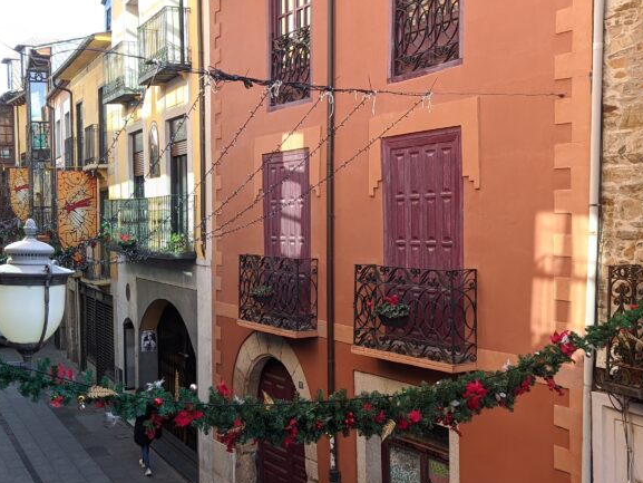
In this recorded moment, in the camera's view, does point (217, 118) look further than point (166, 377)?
No

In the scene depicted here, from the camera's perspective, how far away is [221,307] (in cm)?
1534

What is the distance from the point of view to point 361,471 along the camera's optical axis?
1162cm

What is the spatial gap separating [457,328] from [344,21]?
466cm

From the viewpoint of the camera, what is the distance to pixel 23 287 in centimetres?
542

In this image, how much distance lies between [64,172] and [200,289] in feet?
35.5

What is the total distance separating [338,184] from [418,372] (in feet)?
10.1

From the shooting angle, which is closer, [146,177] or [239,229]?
[239,229]

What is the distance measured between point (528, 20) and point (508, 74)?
57 centimetres

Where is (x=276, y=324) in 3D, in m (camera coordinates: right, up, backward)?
(-0.66, -1.21, -12.78)

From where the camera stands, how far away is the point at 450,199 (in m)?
10.0

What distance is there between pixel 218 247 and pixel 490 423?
285 inches

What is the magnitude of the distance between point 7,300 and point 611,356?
5.06m

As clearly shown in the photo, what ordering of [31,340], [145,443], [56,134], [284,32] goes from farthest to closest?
[56,134], [145,443], [284,32], [31,340]

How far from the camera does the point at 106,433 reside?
2054cm

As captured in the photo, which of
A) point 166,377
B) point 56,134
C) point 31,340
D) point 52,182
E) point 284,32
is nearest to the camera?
point 31,340

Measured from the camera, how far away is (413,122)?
1054 centimetres

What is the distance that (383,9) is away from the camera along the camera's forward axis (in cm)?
1105

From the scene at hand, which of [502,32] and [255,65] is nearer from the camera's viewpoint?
[502,32]

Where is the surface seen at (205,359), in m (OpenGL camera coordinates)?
(-2.14, -2.18, -16.01)

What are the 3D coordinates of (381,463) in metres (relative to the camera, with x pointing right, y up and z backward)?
(0.80, -2.94, -11.54)

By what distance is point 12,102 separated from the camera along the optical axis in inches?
1799

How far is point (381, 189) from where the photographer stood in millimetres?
11151
